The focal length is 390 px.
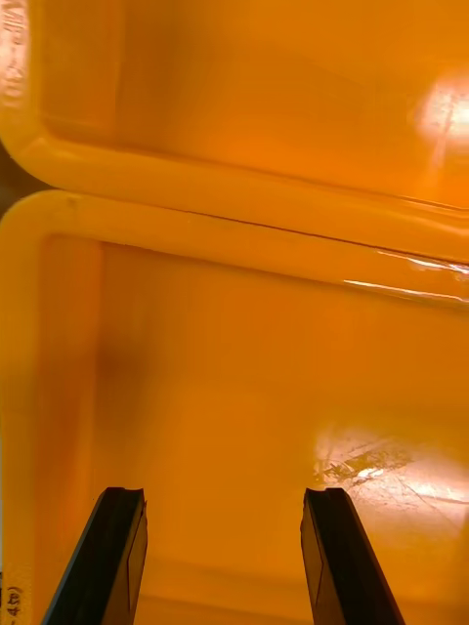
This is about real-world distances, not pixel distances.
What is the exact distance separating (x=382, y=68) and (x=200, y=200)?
0.377 feet

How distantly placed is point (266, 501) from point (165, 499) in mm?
66

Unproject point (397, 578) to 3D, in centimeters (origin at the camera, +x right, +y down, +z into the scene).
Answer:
(12.1, 18.9, 27.0)

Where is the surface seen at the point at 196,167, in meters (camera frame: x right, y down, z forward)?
(-0.010, -0.048, 0.127)

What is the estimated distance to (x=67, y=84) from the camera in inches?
5.32

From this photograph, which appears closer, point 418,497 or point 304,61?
point 304,61

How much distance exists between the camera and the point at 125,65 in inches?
6.80

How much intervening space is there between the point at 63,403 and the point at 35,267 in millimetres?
82

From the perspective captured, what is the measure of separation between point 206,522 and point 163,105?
0.828 feet

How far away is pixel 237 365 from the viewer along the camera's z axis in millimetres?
221

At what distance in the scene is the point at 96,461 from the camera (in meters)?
0.245

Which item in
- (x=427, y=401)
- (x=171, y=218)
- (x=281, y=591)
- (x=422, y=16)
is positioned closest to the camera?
(x=171, y=218)

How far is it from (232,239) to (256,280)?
0.243 ft

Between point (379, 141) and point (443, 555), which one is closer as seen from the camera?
point (379, 141)

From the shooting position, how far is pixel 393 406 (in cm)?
22.7

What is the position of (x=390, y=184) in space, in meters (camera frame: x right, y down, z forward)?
(0.080, -0.063, 0.187)

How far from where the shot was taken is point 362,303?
0.682 feet

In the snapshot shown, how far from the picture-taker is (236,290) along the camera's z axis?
0.680ft

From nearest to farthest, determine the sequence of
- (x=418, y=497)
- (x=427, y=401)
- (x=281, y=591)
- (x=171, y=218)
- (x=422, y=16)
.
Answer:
(x=171, y=218), (x=422, y=16), (x=427, y=401), (x=418, y=497), (x=281, y=591)

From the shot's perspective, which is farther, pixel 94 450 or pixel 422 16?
pixel 94 450

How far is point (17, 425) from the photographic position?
161 mm

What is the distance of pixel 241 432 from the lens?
23.5 cm

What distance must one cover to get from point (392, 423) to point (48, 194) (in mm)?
217
